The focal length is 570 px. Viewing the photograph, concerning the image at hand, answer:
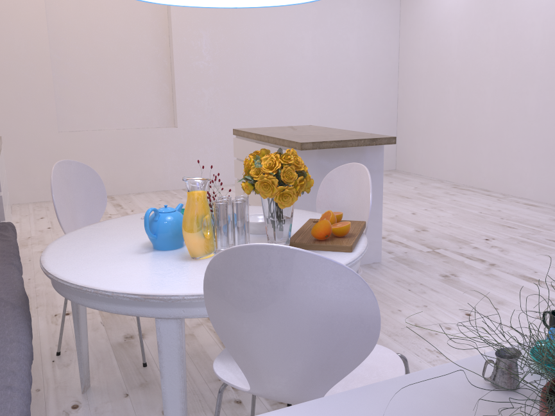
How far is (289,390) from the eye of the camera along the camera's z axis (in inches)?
51.8

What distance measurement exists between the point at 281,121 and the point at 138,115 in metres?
1.67

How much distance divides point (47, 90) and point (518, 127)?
4745 mm

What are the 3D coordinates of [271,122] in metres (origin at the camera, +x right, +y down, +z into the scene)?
(-0.07, -1.02, 6.83)

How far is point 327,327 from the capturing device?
1240 millimetres

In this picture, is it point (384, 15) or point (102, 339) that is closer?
point (102, 339)

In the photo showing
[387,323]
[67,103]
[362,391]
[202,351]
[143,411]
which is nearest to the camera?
[362,391]

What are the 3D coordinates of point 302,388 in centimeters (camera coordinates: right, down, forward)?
(6, 41, 130)

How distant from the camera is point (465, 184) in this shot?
6.46m

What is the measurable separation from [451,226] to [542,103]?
1.75 metres

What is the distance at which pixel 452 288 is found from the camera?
10.7ft

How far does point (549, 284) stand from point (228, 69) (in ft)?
14.3

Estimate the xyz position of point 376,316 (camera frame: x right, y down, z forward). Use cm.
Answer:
(22, 24, 124)

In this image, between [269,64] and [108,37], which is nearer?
[108,37]

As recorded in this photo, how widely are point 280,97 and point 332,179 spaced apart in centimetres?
446

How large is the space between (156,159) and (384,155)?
3.03m

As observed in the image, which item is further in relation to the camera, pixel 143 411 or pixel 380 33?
pixel 380 33

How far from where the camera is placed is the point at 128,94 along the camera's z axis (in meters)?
6.25

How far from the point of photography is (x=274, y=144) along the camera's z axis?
11.7ft

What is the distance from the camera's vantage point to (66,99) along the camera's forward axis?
6013 millimetres

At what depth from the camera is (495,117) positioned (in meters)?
5.93

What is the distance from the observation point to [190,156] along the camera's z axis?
651cm

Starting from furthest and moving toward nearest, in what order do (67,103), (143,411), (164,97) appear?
(164,97)
(67,103)
(143,411)
